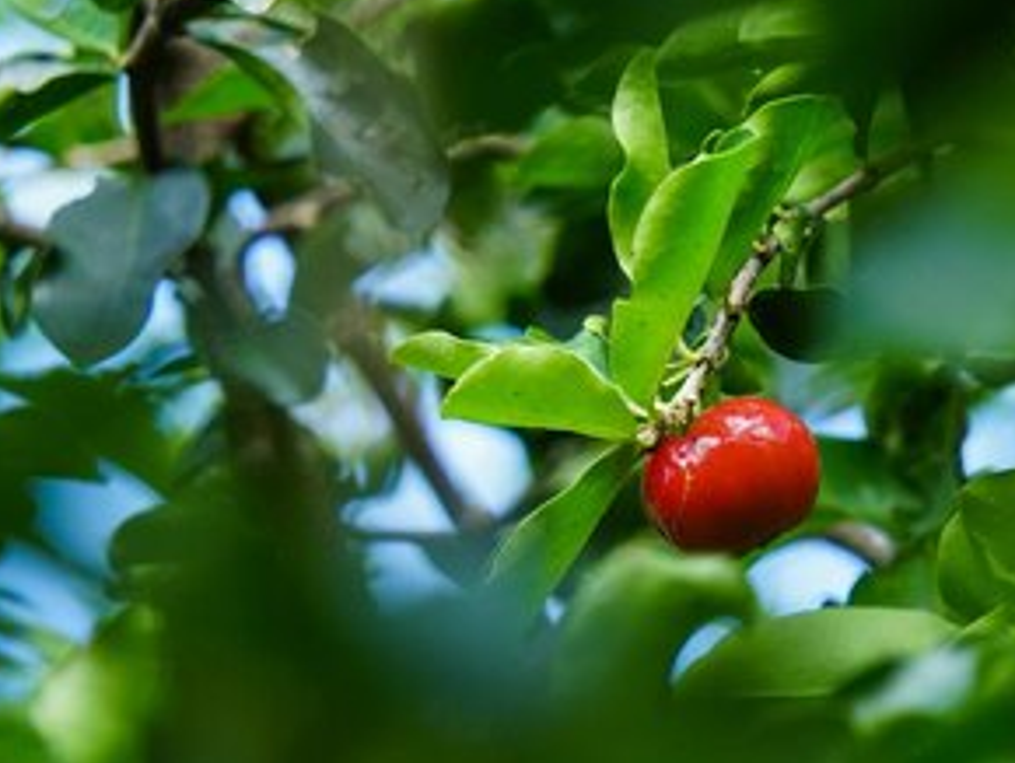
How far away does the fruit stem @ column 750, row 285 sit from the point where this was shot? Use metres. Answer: 0.472m
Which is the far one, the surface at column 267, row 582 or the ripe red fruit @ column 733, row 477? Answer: The ripe red fruit @ column 733, row 477
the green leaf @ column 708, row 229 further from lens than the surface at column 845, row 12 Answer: Yep
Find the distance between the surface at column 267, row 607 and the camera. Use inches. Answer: 10.4in
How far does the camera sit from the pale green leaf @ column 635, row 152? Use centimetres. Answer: 45.6cm
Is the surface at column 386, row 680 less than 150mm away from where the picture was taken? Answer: Nope
